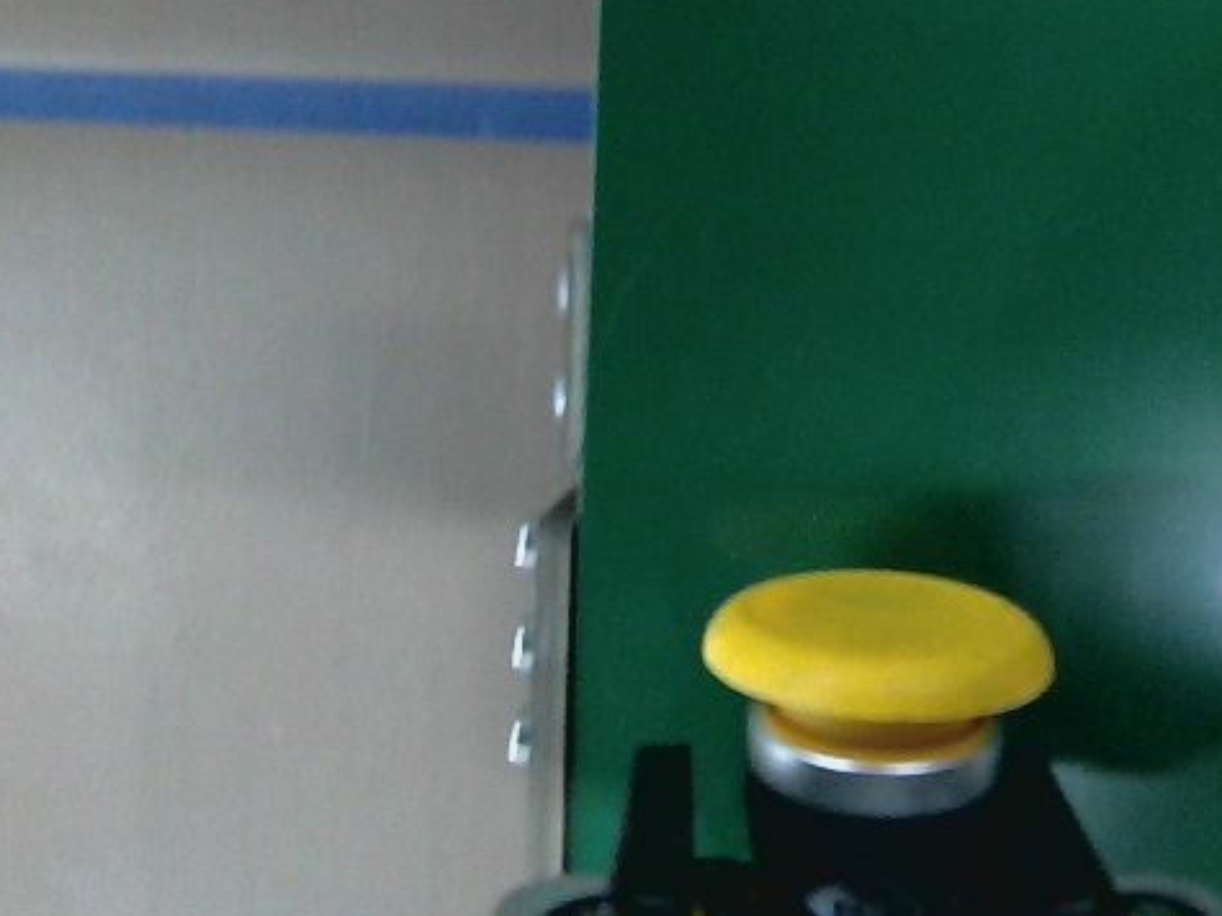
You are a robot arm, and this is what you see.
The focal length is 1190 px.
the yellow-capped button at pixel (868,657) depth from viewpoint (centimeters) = 13.6
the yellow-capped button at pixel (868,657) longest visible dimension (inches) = 1.6
